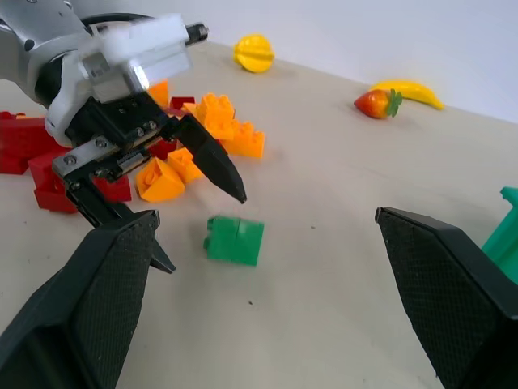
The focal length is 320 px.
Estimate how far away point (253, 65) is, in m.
0.634
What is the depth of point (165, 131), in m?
0.209
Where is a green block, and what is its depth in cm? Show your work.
Pixel: (235, 238)
Opposite edges: (208, 236), (260, 244)
Span in the image = sqrt((260 - 208)^2 + (244 - 236)^2) = 53 px
True span: about 3.7 cm
Distance = focal length * true span / span in the image = 320 * 3.7 / 53 = 22.3 cm
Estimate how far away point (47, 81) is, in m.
0.194
